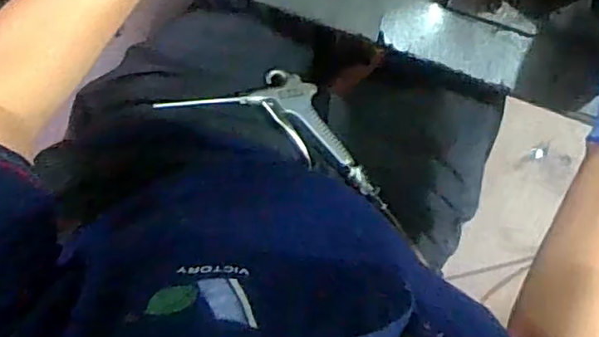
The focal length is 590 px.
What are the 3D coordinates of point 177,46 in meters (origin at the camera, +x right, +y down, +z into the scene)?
(-0.126, -0.126, 0.597)

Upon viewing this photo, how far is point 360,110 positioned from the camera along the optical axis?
24.72 inches

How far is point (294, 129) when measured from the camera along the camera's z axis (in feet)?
1.970

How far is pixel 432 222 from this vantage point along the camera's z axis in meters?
0.618

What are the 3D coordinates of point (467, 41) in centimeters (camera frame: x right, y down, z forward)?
(14.1, -10.8, 49.4)

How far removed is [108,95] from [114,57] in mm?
78

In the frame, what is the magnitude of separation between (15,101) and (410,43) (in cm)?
30.5

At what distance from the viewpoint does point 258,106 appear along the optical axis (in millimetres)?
594

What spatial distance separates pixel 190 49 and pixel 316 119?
149mm

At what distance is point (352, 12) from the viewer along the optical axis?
474mm

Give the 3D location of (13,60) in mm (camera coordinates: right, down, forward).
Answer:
(-163, -62, 330)

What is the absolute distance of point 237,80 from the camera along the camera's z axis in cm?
61.8

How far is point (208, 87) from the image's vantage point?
612 mm

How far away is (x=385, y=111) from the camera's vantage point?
620mm

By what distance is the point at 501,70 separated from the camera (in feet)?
1.646

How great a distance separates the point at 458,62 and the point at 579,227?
0.530ft

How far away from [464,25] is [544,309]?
23.7 centimetres
